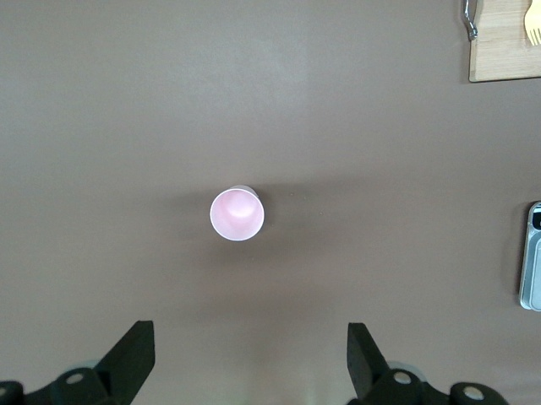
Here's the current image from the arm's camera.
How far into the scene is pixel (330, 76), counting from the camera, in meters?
0.500 meters.
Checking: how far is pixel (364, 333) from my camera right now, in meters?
0.136 meters.
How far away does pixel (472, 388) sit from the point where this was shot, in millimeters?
96 millimeters.
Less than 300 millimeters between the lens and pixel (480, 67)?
Nope.
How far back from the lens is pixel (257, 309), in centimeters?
59.1 centimeters.
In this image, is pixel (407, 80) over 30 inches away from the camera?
Nope.
